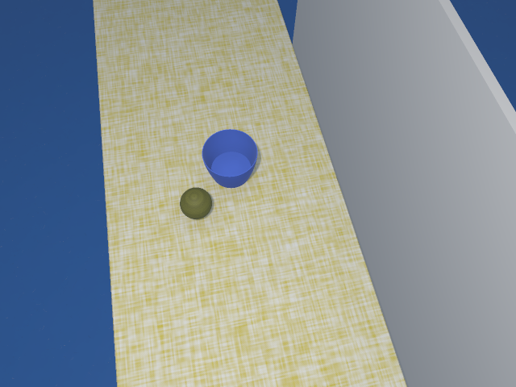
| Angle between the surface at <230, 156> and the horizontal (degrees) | 2 deg |
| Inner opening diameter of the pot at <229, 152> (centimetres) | 11.3 cm |
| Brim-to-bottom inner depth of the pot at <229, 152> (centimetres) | 7.0 cm |
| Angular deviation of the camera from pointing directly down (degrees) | 26 deg |
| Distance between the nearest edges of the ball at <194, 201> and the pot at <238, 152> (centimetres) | 3.3 cm |
